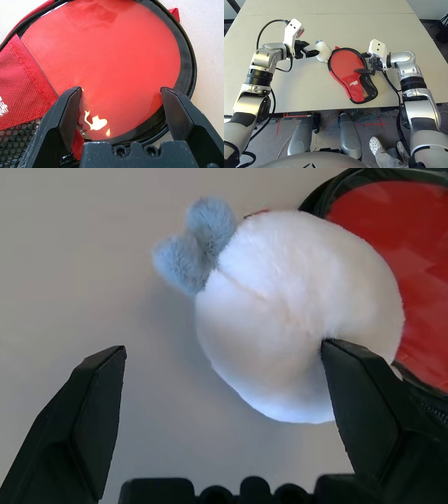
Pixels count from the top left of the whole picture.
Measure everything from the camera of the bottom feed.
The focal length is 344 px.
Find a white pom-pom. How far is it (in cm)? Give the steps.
Location: (303, 336)
Edge pixels: (211, 366), (346, 231)
Size in the image = √((346 - 211)² + (366 - 231)²) = 191 px
True size ≈ 6.9 cm
Depth = focal length × true size / size in the image = 344 × 6.9 / 191 = 12.4 cm
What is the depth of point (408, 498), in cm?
7.5
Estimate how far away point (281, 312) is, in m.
0.114
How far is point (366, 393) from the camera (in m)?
0.089
